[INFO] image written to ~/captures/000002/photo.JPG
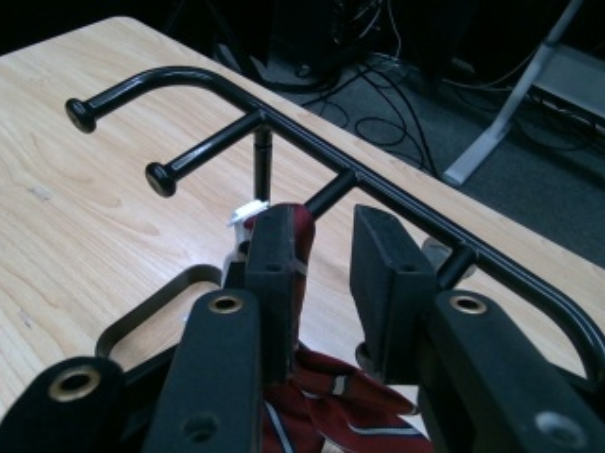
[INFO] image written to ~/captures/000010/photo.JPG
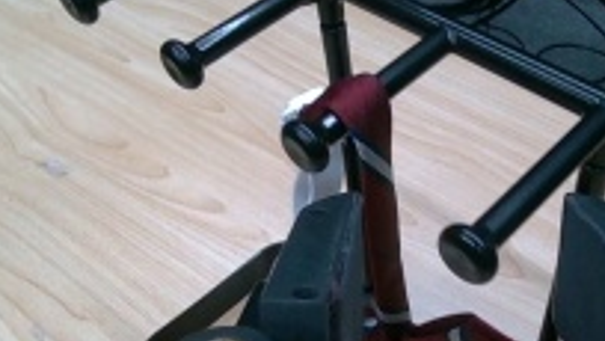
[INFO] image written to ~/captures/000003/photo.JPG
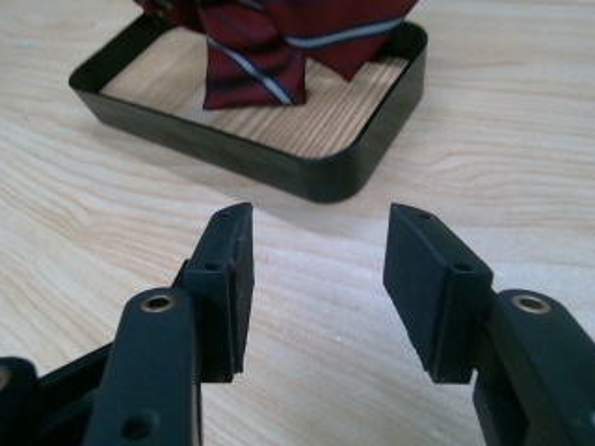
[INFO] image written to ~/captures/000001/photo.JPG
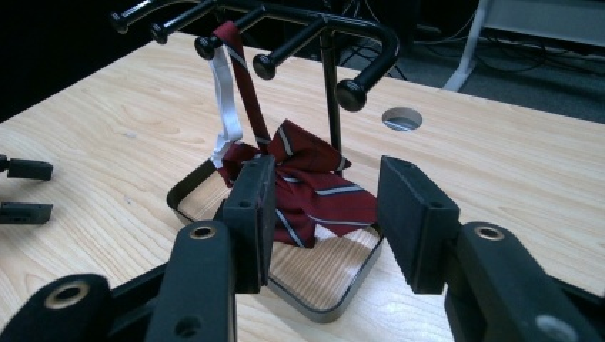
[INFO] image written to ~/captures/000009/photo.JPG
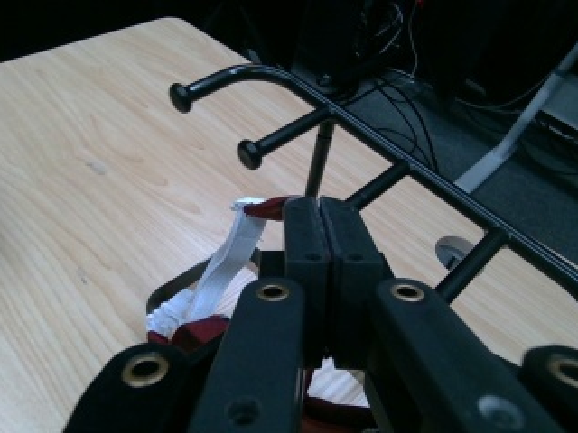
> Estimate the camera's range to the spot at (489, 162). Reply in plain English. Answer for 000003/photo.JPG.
I'd estimate 176 mm.
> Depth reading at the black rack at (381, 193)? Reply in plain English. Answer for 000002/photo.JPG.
The black rack at (381, 193) sits about 138 mm away.
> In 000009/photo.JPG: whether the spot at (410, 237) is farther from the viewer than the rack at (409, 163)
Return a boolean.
True
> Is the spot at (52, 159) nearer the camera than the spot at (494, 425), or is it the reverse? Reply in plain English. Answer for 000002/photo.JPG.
The spot at (494, 425) is nearer.
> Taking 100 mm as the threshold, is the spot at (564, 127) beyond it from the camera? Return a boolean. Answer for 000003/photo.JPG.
True
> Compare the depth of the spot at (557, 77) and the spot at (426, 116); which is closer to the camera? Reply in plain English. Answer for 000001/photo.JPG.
Looks like the spot at (426, 116).
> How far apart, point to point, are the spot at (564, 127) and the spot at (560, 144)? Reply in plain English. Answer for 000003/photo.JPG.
That's roughly 10 mm.
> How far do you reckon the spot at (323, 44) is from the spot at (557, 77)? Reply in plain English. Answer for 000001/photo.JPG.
Around 1814 mm, point to point.
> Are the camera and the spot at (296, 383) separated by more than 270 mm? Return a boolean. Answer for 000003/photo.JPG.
False
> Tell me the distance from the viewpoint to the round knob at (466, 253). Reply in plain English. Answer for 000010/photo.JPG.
Around 112 mm.
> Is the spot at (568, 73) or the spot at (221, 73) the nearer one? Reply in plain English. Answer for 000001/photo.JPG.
Pretty sure it's the spot at (221, 73).
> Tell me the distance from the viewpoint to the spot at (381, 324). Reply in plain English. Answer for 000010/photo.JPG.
I'd estimate 193 mm.
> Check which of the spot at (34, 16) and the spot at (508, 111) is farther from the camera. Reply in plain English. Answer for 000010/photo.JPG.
The more distant is the spot at (34, 16).
